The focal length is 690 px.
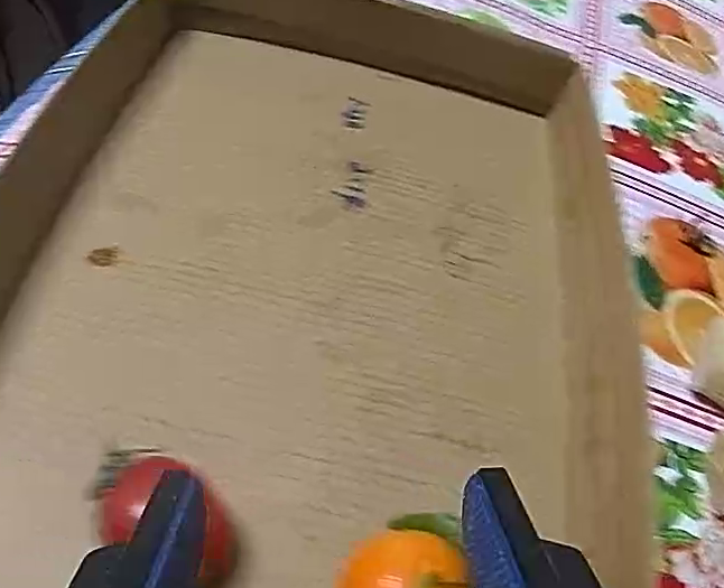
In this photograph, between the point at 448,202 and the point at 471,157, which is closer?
the point at 448,202

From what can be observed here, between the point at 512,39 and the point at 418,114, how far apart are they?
2.37 inches

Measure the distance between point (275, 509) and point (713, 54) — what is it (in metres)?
0.438

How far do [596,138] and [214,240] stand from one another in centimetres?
16.4

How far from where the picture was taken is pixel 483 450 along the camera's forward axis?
213mm

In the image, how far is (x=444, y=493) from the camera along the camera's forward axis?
0.202m

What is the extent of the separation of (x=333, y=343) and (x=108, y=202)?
101 millimetres

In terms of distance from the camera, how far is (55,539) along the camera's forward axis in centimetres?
17.0

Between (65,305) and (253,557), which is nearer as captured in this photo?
(253,557)

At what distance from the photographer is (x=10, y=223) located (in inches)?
8.19

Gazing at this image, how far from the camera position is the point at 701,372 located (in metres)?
0.243

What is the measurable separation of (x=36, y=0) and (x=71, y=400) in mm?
1246

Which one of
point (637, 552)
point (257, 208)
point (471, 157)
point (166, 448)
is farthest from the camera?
point (471, 157)

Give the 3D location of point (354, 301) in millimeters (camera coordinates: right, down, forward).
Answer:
(-3, 3, 239)

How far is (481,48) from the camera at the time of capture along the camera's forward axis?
0.315 metres

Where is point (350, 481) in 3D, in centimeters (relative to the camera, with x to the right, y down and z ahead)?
(-0.3, 5.5, 19.8)

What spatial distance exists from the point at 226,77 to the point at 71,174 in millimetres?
94

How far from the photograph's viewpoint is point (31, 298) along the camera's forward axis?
0.215 meters

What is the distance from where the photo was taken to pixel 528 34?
0.388 metres

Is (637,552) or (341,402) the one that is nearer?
(637,552)

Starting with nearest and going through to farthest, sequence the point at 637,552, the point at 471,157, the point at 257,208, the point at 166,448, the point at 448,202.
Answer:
the point at 637,552, the point at 166,448, the point at 257,208, the point at 448,202, the point at 471,157

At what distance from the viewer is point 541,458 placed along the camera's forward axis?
0.707 ft

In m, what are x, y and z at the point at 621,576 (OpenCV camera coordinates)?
(0.072, 0.077, 0.170)
